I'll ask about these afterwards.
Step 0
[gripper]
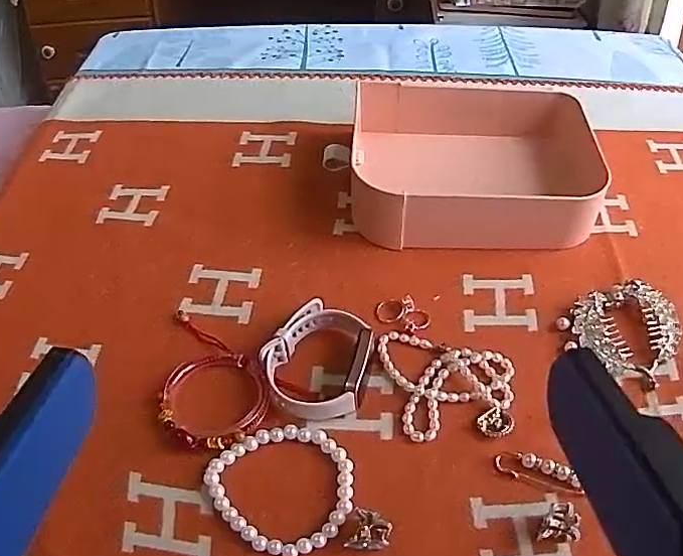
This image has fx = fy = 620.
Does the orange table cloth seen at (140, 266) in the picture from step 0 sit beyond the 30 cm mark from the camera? Yes.
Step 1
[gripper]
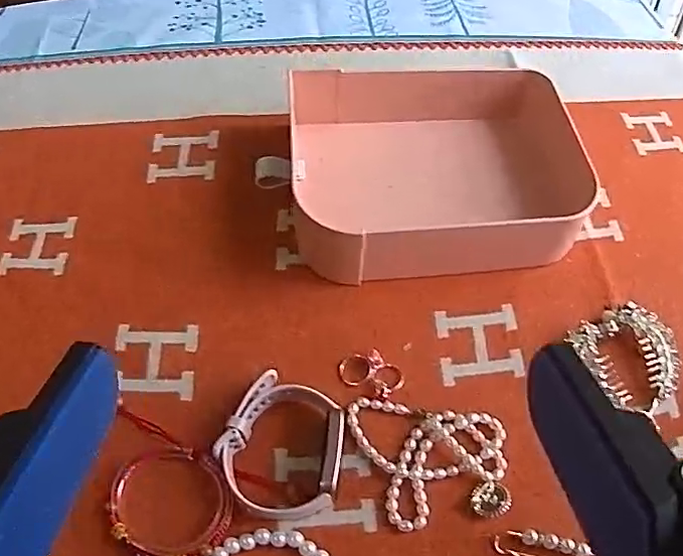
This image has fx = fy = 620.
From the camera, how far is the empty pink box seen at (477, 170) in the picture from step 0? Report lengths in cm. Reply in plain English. 45.6 cm or so.
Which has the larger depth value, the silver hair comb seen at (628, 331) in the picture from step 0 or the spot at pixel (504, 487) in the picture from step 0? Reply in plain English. The silver hair comb seen at (628, 331) in the picture from step 0 is further.
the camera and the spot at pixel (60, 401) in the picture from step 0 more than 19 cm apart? No.
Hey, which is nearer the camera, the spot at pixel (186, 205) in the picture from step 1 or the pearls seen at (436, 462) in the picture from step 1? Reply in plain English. The pearls seen at (436, 462) in the picture from step 1 is closer to the camera.
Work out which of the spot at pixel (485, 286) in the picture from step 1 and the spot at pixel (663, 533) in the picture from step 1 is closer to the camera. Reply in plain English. Pretty sure it's the spot at pixel (663, 533) in the picture from step 1.
